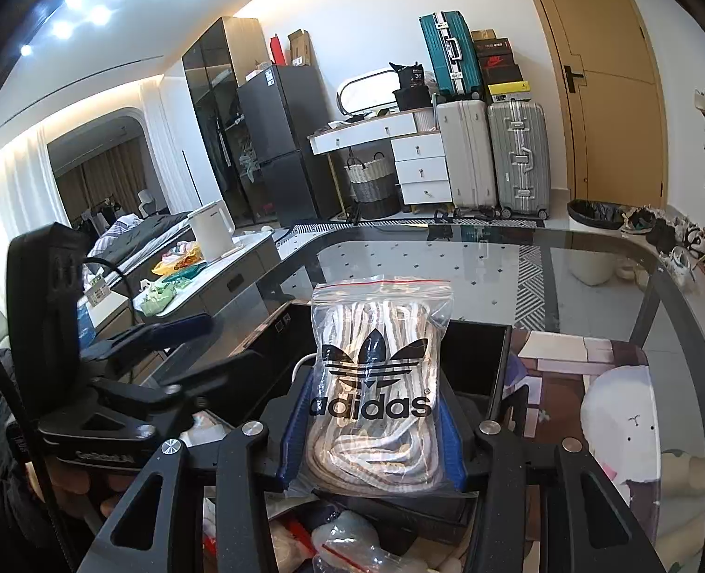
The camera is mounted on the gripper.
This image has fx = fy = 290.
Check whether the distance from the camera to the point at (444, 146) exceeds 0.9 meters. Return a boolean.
True

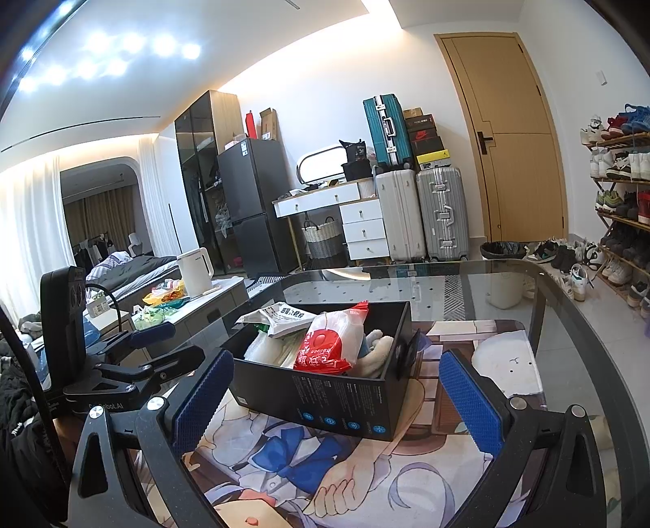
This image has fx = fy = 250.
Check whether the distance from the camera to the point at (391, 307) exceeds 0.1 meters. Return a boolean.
True

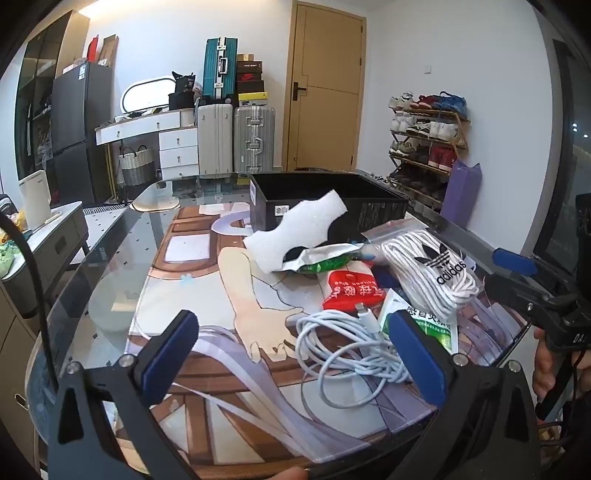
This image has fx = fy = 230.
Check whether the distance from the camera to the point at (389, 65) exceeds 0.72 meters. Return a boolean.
True

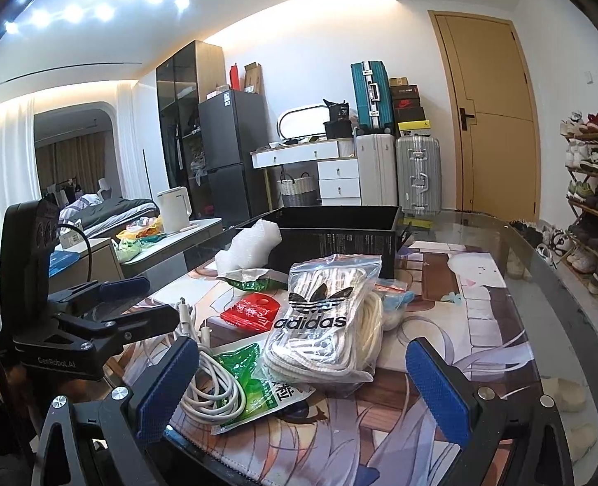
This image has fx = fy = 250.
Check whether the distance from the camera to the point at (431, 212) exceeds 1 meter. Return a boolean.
False

